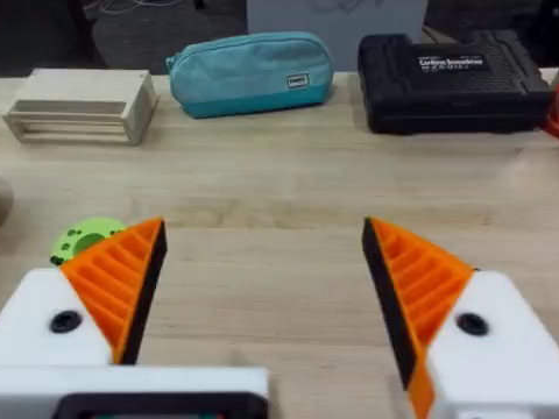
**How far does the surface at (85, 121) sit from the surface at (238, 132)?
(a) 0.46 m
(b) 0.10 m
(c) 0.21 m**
c

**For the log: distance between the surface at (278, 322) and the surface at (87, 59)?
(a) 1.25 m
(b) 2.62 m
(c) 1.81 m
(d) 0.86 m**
a

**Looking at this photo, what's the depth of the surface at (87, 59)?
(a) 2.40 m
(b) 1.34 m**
b

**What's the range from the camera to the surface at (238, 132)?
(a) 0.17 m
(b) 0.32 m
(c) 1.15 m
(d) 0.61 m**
d

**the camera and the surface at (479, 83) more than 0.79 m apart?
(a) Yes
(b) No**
b

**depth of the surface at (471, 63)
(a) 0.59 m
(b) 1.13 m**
a

